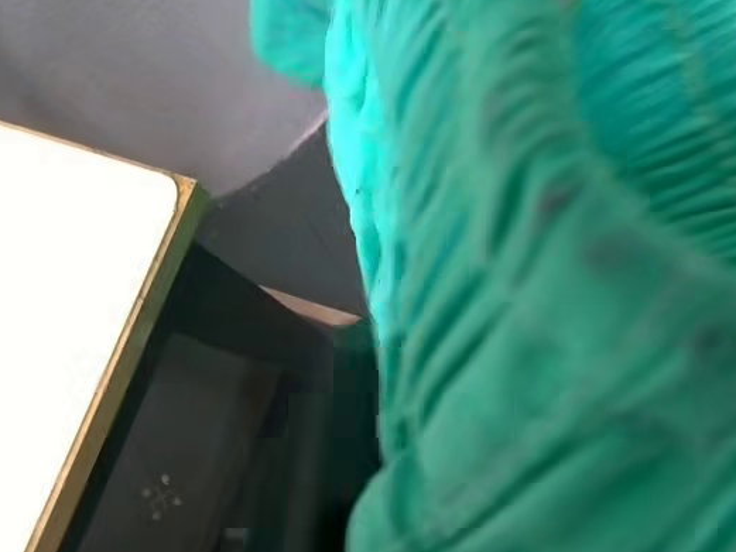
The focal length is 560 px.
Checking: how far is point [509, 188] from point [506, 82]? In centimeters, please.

1.8 cm

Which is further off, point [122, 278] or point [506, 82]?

point [122, 278]

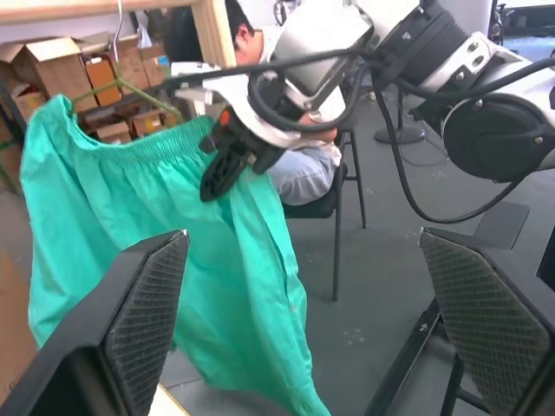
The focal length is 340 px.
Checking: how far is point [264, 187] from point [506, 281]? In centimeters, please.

26.7 cm

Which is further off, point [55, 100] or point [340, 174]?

point [340, 174]

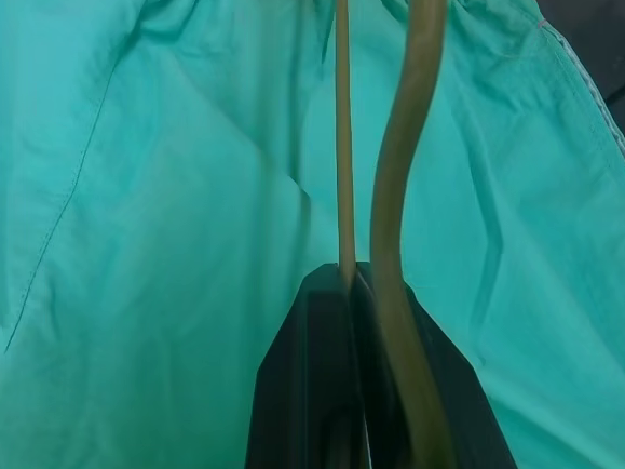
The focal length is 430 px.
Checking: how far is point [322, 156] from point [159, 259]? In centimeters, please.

7.9 cm

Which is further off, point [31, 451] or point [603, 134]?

point [603, 134]

